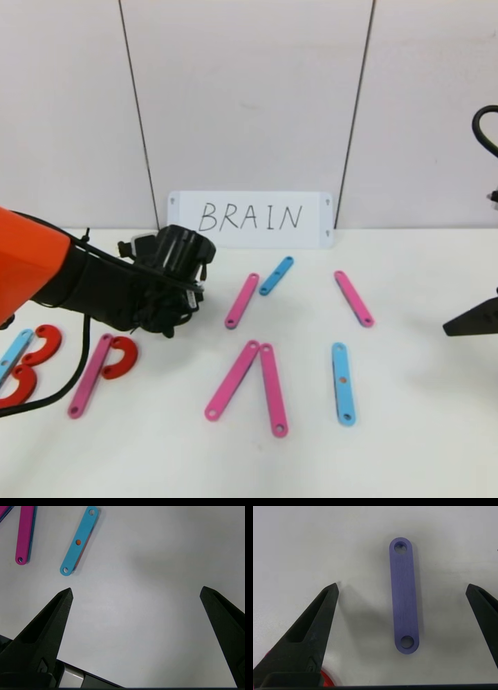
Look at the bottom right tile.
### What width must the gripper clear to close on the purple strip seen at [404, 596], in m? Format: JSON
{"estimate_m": 0.018}

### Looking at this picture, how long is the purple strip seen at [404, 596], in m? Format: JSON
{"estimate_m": 0.089}

